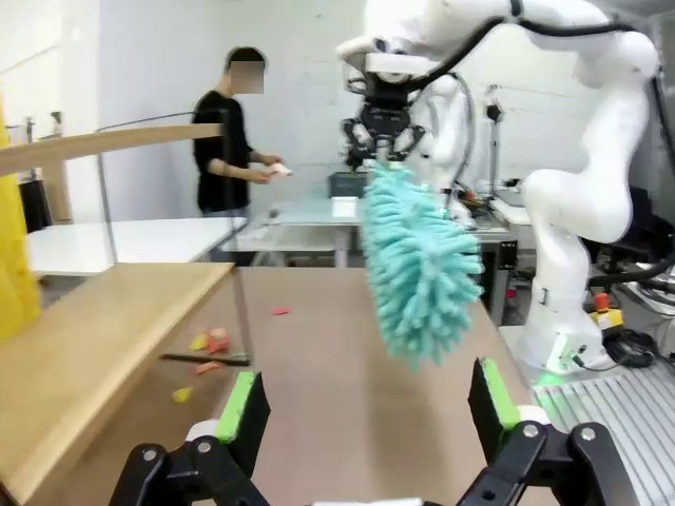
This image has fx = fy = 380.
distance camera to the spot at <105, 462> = 0.34 meters
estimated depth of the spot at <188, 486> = 0.09 meters
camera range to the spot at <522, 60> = 2.81 meters
